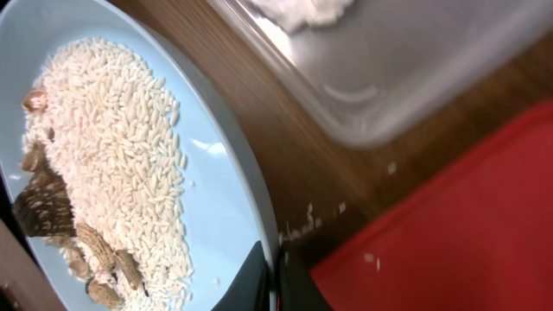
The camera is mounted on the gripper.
point (405, 70) vs point (295, 286), which is further away Point (405, 70)
Determine whether point (292, 47) is positioned at a distance of less than 4 in from the camera. (yes/no) No
I want to know how far point (524, 30) is from the camera. About 7.4 in
How far from the camera would you say point (322, 200) is? About 8.8 in
Straight-line distance, point (263, 41) to point (322, 200)? About 5.4 in
